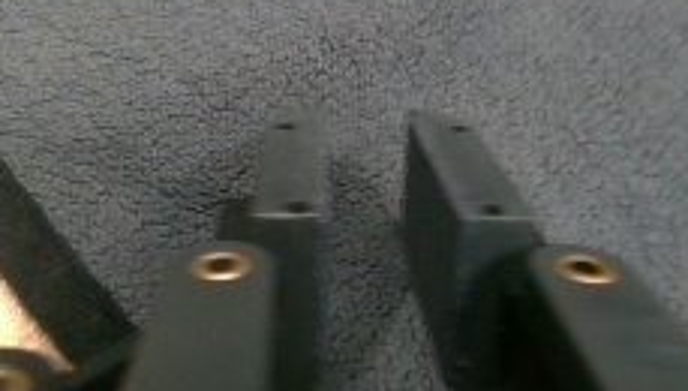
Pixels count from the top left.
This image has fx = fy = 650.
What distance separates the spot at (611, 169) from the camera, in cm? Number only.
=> 12.9
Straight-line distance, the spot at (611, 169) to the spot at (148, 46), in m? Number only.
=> 0.090
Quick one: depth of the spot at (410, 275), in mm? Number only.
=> 106
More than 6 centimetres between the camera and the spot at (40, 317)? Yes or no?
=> yes
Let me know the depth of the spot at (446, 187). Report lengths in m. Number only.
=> 0.081
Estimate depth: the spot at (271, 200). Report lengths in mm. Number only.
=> 77
